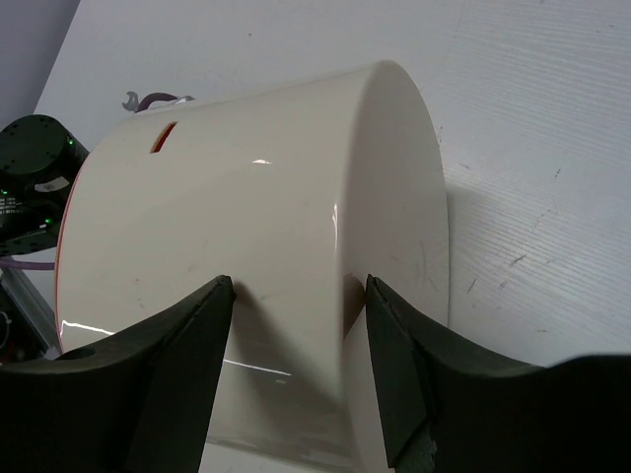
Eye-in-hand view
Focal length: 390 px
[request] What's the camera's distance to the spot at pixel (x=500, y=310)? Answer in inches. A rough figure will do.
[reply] 13in
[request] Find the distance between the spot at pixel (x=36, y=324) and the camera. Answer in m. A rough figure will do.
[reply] 0.66m
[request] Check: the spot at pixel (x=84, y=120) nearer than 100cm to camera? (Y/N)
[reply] Y
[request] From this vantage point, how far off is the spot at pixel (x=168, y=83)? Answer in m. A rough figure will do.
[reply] 0.59m
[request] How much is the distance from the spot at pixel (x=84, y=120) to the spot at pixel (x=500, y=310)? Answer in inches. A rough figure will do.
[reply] 29in
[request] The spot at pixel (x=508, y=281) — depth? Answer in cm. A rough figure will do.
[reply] 33cm
